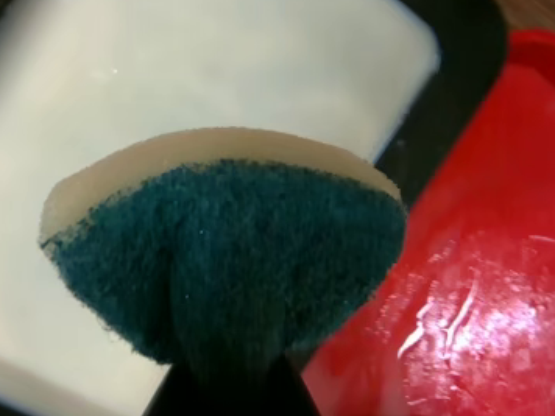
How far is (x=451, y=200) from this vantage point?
26.5cm

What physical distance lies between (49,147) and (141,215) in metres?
0.15

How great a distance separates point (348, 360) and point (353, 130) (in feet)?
0.39

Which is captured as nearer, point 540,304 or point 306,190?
point 306,190

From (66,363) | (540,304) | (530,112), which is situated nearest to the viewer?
(66,363)

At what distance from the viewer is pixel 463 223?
270mm

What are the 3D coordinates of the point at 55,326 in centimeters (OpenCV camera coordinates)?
(-10.0, 5.3, 22.2)

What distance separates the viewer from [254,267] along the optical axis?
7.8 cm

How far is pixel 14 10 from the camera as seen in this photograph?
19.0cm

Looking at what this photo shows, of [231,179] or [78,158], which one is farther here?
[78,158]

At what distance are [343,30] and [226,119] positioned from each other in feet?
0.22

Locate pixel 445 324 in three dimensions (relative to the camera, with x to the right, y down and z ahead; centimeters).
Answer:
(8.9, 6.2, 28.1)

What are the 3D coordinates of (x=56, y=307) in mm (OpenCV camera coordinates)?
(-99, 45, 221)

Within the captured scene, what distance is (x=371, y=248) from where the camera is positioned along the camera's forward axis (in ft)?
0.28

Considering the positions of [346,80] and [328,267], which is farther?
[346,80]

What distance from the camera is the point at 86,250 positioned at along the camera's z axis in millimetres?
74

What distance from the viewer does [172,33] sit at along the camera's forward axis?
8.26 inches

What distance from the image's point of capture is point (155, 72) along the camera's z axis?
21.1 centimetres

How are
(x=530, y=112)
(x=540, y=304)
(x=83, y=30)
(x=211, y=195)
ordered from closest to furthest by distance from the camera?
1. (x=211, y=195)
2. (x=83, y=30)
3. (x=530, y=112)
4. (x=540, y=304)

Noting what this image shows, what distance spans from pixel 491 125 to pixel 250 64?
5.06 inches

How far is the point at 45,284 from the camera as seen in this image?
217 mm

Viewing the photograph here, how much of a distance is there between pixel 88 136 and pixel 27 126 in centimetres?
2.5

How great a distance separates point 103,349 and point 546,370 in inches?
9.74
